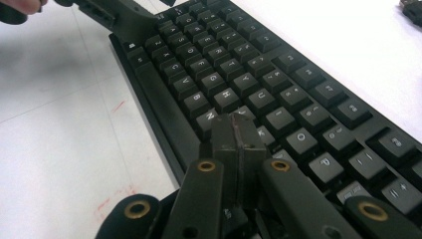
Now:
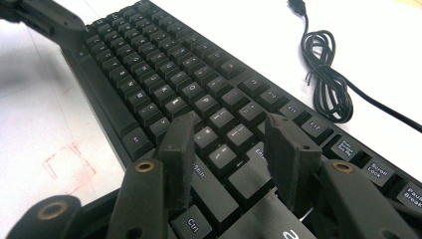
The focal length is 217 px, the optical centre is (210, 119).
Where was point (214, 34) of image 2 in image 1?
[304, 46]
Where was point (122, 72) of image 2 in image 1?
[197, 95]
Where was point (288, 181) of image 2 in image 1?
on the gripper
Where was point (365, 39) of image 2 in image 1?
out of view
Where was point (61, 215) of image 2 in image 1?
on the gripper
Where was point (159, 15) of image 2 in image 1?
[236, 15]
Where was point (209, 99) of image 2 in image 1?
[331, 161]
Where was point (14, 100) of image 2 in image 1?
[59, 109]
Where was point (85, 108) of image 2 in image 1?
[143, 134]
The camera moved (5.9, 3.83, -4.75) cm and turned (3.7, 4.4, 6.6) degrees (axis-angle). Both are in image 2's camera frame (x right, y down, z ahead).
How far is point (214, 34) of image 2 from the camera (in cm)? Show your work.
Same point in image 1: (304, 46)
Lens distortion: small
With the camera's turn undone = (304, 46) rotated by (-3.7, -4.4, -6.6) degrees = (275, 54)
Parallax in x = 275 − 214 = 61 px
Pixels from centre = 275 − 210 = 65 px
Depth = (focal length × move right − pixels from centre × move ahead) ÷ parallax = (217 × 5.9 − 65 × (-4.75)) ÷ 61 = (1280.3 − (-308.75)) ÷ 61 = 1589.05 ÷ 61 = 26.1 cm
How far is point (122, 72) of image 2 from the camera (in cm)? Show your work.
Same point in image 1: (197, 95)
Lens distortion: small
With the camera's turn undone = (197, 95) rotated by (-3.7, -4.4, -6.6) degrees = (178, 112)
Parallax in x = 178 − 122 = 56 px
Pixels from centre = 178 − 210 = -32 px
Depth = (focal length × move right − pixels from centre × move ahead) ÷ parallax = (217 × 5.9 − (-32) × (-4.75)) ÷ 56 = (1280.3 − 152) ÷ 56 = 1128.3 ÷ 56 = 20.1 cm
